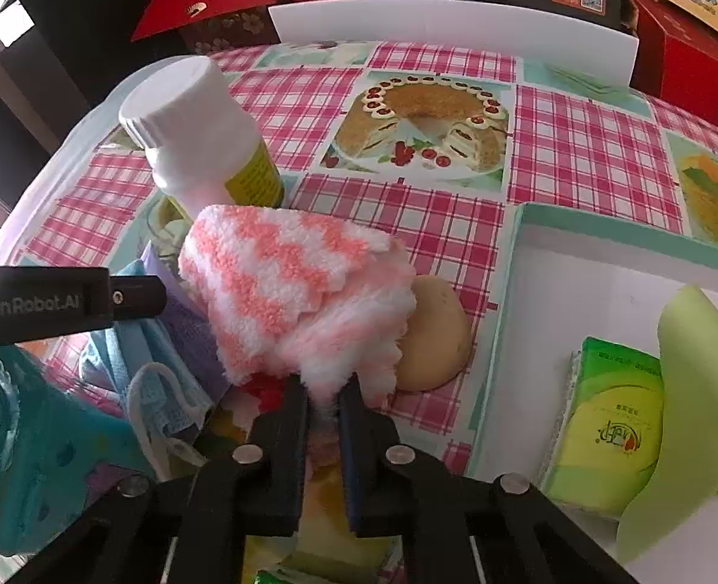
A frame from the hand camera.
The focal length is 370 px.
Which of the spot at pixel column 412, row 213 and the spot at pixel column 391, row 526 is at the front, depth-wise? Reply in plain English. -> The spot at pixel column 391, row 526, I think.
what is distance between the spot at pixel column 154, row 306 and the spot at pixel column 412, row 213
Answer in cm. No need to be exact. Reply in plain English. -> They're about 13 cm apart.
Estimate how far from the lens the spot at pixel column 73, row 85 is. Answer in cm. No need to be exact. Reply in plain English. -> The spot at pixel column 73, row 85 sits about 41 cm away.
the depth at the spot at pixel column 505, row 146? Answer in cm. No need to be exact. Reply in plain English. -> It's about 21 cm away.
